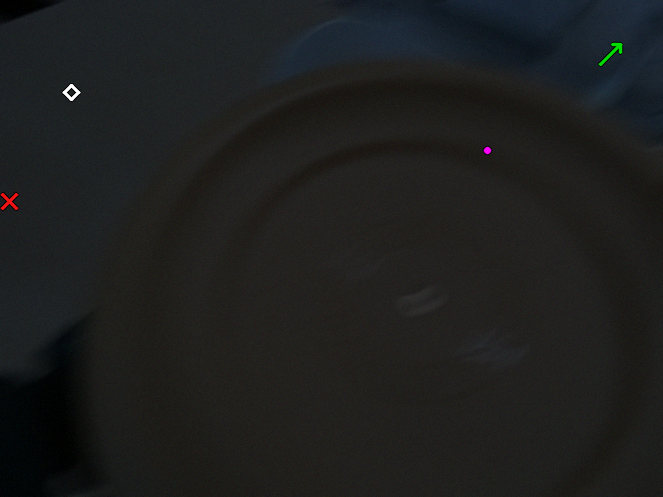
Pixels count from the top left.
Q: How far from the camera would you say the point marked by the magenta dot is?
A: Roughly 92 millimeters
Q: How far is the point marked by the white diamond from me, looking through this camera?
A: Roughly 372 millimeters
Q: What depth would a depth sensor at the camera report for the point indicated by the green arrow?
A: Roughly 1797 millimeters
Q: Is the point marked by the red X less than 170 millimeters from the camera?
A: No
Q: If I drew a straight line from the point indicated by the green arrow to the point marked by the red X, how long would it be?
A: Roughly 2211 millimeters
